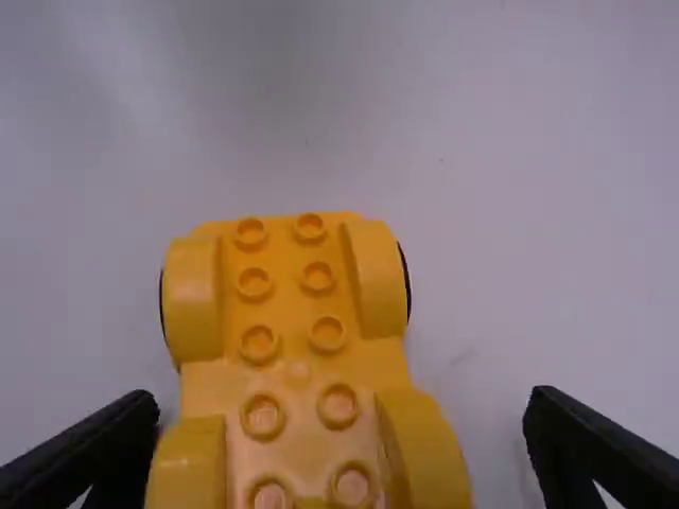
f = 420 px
**Question:** Can you tell how far point (464, 403) is from the camera?
**Answer:** 11.4 cm

**Question:** What's the as-the-crow-flies distance from point (273, 285) to point (524, 151)?
**Answer:** 13.3 cm

**Question:** what depth is point (329, 80) at
**Answer:** 19.9 cm

